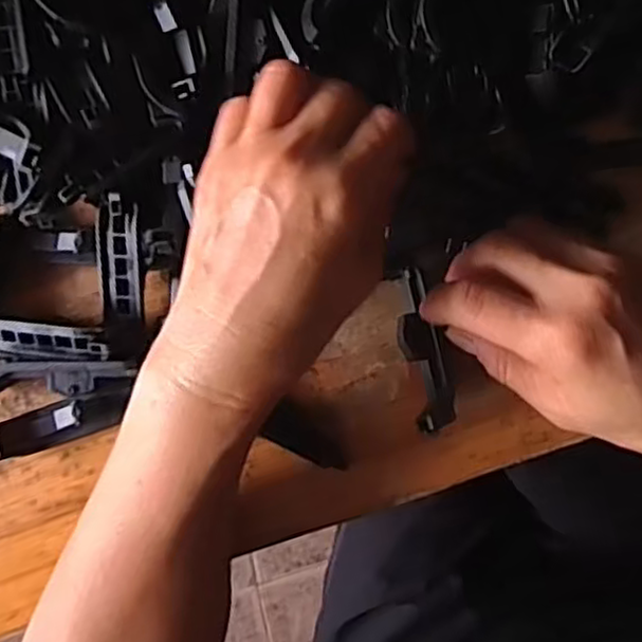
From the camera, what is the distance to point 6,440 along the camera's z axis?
1.106ft

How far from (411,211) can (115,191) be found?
12.8 cm

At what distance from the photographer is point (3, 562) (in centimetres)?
34.9

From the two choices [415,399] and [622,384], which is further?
[415,399]

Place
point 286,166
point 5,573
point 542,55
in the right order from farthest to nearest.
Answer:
point 5,573 → point 542,55 → point 286,166

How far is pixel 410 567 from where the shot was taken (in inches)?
18.10

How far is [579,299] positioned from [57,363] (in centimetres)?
22.4

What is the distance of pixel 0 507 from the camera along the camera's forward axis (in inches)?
13.76

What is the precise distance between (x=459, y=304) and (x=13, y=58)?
0.690ft

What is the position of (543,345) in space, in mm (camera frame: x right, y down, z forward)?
(81, 8, 257)

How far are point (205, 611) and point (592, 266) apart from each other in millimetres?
202

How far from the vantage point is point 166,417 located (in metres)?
0.26

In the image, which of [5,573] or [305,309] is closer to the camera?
[305,309]

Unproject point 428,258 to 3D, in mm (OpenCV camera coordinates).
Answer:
(50, -30, 322)

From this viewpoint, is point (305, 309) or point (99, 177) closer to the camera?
point (305, 309)

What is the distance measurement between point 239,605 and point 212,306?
902 mm

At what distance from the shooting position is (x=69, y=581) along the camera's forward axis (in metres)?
0.30

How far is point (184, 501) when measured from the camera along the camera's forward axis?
26.7cm

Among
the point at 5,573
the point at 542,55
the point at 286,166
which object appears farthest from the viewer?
the point at 5,573

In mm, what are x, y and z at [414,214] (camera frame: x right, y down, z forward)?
(43, -49, 318)

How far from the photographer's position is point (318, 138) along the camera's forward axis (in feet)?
0.81

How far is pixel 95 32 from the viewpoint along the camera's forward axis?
0.991ft

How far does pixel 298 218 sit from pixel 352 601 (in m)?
0.32
